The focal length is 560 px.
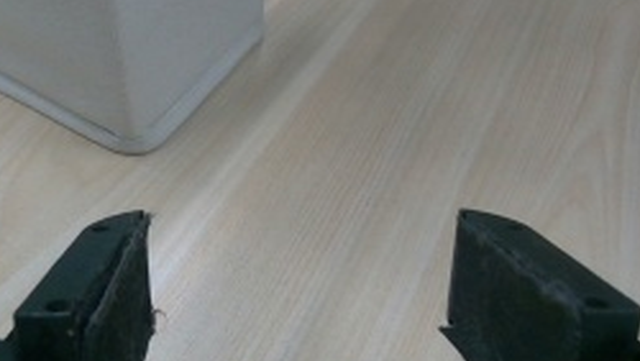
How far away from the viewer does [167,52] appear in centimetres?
20.6

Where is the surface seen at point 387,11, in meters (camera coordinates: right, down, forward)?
(0.036, -0.092, 0.314)

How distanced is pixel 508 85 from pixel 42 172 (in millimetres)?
223

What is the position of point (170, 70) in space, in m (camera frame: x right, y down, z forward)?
(-0.059, -0.043, 0.214)

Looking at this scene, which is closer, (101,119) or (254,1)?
(101,119)

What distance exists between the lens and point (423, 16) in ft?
1.035

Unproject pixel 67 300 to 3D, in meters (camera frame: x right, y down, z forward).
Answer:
(-0.032, 0.015, 0.067)

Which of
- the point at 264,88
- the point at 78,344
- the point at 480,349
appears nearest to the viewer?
the point at 78,344

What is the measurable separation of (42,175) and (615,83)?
282mm

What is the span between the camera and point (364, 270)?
21.3cm

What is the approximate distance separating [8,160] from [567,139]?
24.8 cm

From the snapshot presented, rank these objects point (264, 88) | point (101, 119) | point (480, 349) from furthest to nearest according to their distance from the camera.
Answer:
1. point (264, 88)
2. point (101, 119)
3. point (480, 349)

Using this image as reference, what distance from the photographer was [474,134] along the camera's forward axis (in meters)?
0.267

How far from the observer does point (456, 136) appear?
0.865 ft

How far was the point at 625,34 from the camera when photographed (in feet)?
1.097

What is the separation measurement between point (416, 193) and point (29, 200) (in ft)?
0.511

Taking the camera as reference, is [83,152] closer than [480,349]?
No

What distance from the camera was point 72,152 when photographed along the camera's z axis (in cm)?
22.1

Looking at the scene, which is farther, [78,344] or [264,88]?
[264,88]

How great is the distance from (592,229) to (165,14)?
0.192 metres

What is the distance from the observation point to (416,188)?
0.241 metres

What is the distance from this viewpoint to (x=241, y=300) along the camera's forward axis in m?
0.195

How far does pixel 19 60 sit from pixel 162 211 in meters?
0.083
